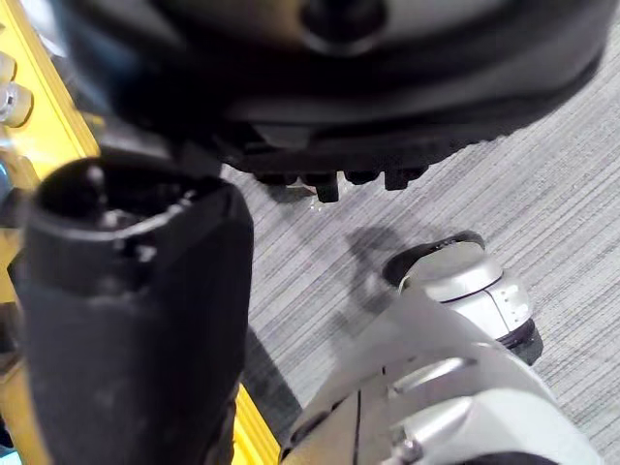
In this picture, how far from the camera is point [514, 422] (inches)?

about 3.2 inches

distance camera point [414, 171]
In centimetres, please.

about 8.8 centimetres

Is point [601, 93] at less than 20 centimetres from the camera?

no

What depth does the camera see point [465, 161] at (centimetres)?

about 56.9 centimetres

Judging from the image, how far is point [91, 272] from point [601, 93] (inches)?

about 30.5 inches

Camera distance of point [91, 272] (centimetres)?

about 3.8 centimetres

